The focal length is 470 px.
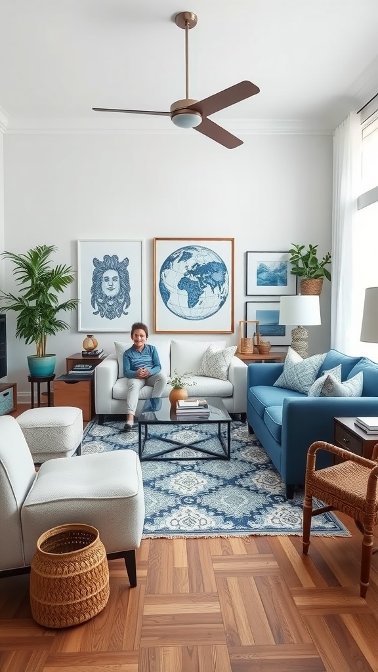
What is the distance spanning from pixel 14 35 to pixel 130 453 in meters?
3.38

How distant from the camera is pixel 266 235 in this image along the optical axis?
18.4 ft

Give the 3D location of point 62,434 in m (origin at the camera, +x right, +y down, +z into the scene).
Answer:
(-0.85, 0.66, 3.17)

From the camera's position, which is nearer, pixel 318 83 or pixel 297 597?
pixel 297 597

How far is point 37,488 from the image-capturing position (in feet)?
6.83

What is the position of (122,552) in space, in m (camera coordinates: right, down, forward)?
(-0.29, 0.94, 2.05)

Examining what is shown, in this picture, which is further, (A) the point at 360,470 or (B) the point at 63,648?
(A) the point at 360,470

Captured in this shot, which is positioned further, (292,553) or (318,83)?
(318,83)

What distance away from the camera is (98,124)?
544 centimetres

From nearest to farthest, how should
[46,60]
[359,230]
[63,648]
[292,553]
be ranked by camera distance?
[63,648]
[292,553]
[46,60]
[359,230]

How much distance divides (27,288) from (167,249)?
1.67 metres

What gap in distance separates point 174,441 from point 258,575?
189 centimetres

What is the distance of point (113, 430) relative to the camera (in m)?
4.51

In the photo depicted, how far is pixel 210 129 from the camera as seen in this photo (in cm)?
340

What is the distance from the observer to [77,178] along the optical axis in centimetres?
555

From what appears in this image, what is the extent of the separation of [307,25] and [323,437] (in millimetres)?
3041

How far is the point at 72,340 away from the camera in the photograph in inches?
223

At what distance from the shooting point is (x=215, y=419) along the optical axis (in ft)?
11.6

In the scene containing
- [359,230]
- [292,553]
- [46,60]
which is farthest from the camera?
[359,230]

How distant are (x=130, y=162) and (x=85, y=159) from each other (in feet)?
1.72

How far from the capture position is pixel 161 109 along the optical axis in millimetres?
5141

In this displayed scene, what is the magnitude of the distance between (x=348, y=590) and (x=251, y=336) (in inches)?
148

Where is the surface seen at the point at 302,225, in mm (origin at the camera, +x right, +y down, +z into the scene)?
(1350, -1319, 5625)
